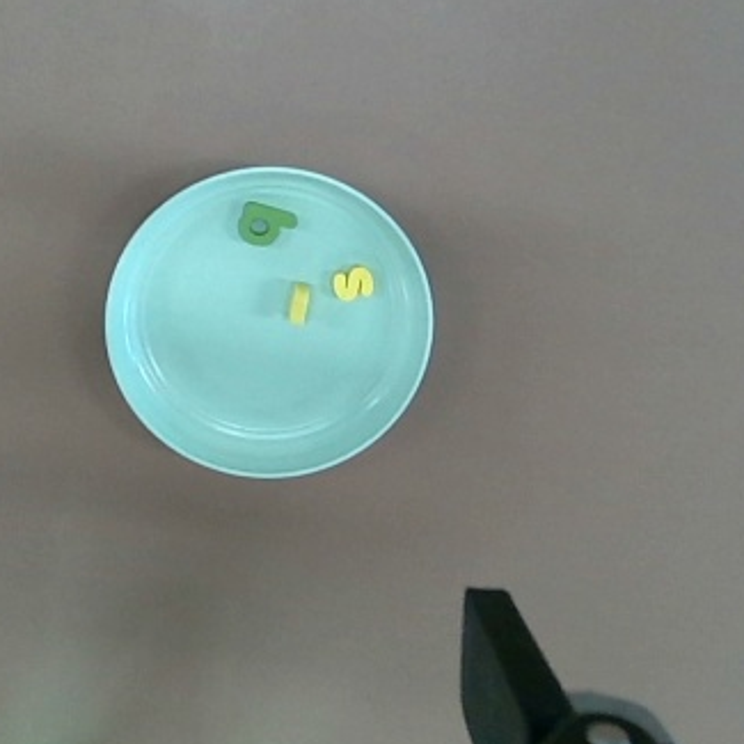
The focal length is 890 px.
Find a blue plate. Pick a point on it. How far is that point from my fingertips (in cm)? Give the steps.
Where the fingertips would meet: pixel (210, 610), depth ≈ 16.4 cm
Blue plate: pixel (271, 296), depth ≈ 55.2 cm
Ahead = object depth - fingertip depth = 55.2 - 16.4 = 38.8 cm
Right of the fingertips ≈ 1.2 cm
Down from the fingertips ≈ -5.4 cm
Straight-line distance = √(ahead² + right² + down²) = √(38.8² + 1.2² + (-5.4)²) = 39.2 cm
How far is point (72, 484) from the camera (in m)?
0.591
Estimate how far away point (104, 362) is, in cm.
56.7
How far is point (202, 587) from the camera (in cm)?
61.5
